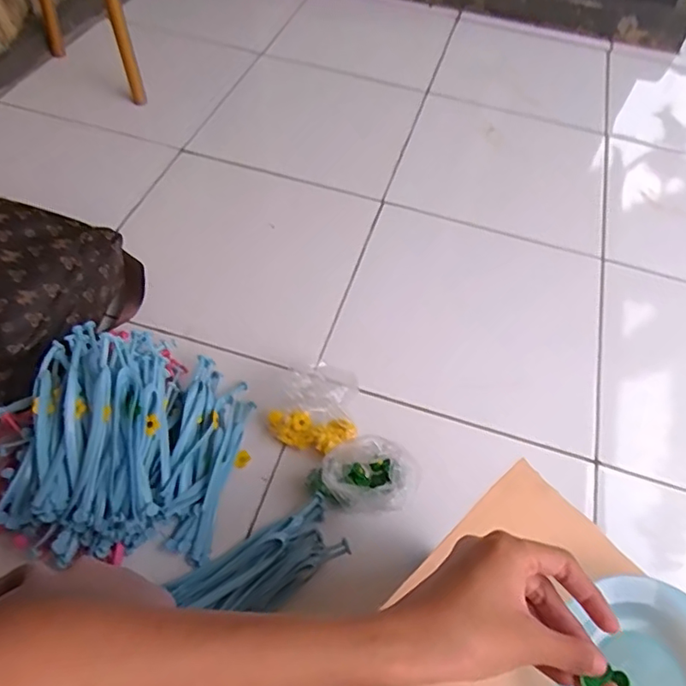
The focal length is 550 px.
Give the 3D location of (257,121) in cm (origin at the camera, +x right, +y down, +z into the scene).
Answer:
(-18.5, -47.9, 119.5)

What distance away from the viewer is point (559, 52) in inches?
51.55

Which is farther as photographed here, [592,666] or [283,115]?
[283,115]

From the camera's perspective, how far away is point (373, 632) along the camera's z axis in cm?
24.7

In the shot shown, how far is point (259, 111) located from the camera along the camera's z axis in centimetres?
119.3

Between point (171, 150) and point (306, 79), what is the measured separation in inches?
15.95

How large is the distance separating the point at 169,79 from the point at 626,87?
1.15 meters

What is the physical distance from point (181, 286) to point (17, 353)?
31.7cm

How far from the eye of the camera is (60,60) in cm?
113.0

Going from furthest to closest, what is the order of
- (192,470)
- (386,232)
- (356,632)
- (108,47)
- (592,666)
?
(108,47)
(386,232)
(192,470)
(592,666)
(356,632)

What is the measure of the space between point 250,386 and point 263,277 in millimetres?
236

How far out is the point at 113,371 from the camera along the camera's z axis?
585 millimetres

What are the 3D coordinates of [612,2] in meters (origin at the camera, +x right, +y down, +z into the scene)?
(0.642, -0.808, 1.317)

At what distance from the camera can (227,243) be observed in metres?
0.94

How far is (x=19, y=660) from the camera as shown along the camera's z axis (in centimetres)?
22.2

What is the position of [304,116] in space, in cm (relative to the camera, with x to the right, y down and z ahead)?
(-8.9, -51.6, 126.4)

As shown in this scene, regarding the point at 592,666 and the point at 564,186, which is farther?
the point at 564,186

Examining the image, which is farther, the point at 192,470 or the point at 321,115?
the point at 321,115

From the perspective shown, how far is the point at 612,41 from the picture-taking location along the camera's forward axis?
4.414ft

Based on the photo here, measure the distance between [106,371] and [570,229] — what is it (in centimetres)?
111.7

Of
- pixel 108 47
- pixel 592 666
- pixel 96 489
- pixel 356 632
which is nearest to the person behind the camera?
pixel 356 632

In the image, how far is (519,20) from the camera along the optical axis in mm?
1357

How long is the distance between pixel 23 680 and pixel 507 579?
0.22 m
